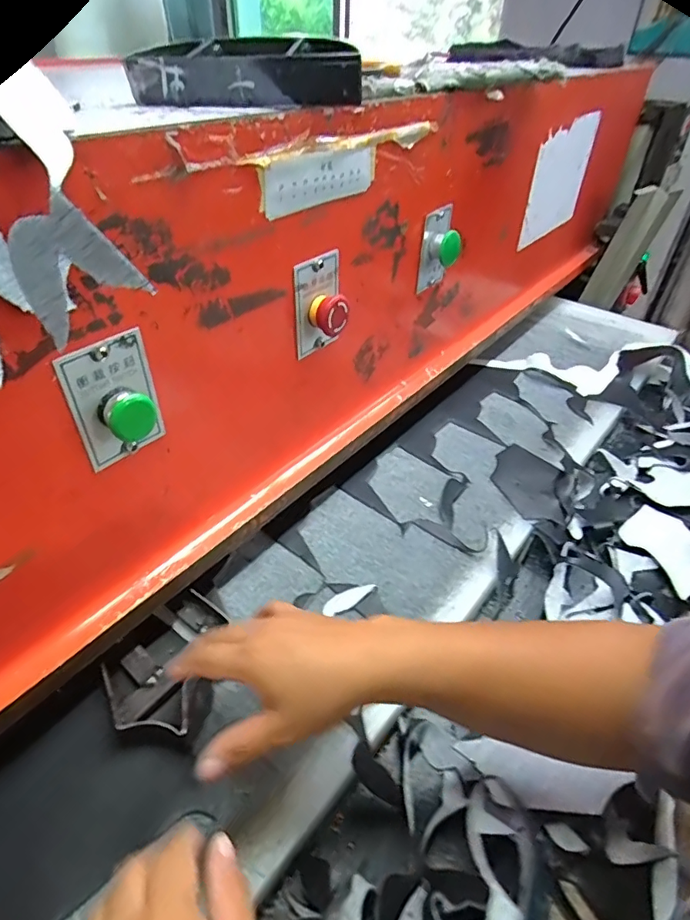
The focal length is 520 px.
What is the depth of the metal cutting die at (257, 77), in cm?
40.1
